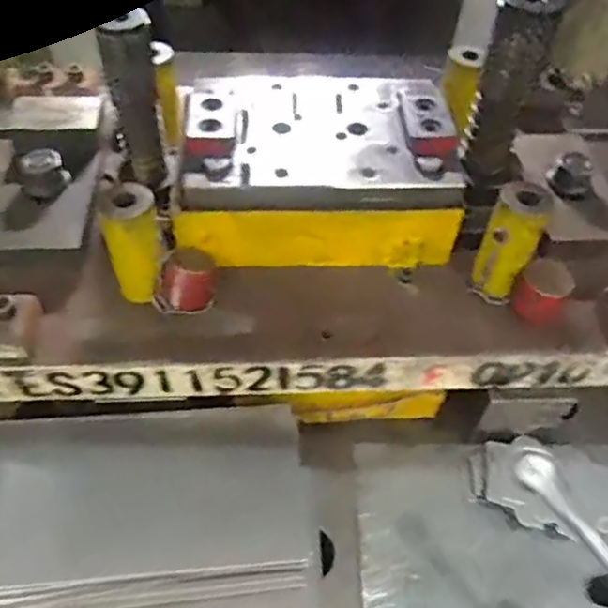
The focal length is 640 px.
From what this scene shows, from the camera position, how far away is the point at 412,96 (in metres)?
0.566

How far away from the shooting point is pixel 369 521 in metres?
0.548

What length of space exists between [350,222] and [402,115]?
0.350ft

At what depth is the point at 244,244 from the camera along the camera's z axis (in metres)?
0.539

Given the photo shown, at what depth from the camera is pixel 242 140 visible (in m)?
0.530

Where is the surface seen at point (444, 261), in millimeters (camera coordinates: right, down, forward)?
(122, -37, 555)

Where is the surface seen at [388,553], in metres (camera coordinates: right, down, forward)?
(0.071, 0.209, 0.534)

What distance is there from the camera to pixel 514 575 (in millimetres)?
521

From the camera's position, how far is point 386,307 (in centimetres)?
55.9

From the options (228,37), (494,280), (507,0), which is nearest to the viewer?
(507,0)

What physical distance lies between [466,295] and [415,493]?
182 millimetres

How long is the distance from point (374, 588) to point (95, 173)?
1.428ft

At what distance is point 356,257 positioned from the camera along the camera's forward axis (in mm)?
554

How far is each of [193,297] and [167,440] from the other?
120mm

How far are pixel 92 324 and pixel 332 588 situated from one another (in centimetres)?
28.8

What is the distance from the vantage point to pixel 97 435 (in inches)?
19.37

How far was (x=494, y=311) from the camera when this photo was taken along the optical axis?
534mm

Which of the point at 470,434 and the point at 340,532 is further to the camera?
the point at 470,434

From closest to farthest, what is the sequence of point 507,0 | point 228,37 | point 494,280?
point 507,0, point 494,280, point 228,37

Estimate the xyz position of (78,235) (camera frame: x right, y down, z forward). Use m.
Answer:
(-0.189, -0.058, 0.534)

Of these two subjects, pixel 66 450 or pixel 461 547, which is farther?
pixel 461 547

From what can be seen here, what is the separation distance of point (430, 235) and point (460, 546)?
0.866 feet

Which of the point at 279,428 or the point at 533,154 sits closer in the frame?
the point at 279,428
